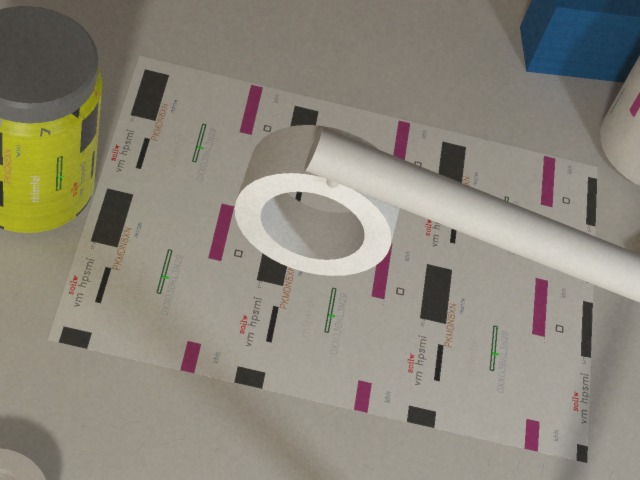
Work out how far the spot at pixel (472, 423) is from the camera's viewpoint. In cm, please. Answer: 71.7
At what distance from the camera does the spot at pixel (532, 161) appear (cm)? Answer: 83.2
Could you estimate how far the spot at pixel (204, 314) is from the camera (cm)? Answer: 72.4
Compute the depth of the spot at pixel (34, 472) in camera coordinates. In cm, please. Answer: 63.5
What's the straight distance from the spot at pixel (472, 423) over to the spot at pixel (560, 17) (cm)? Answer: 27.6
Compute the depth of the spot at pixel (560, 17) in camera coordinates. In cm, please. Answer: 83.4
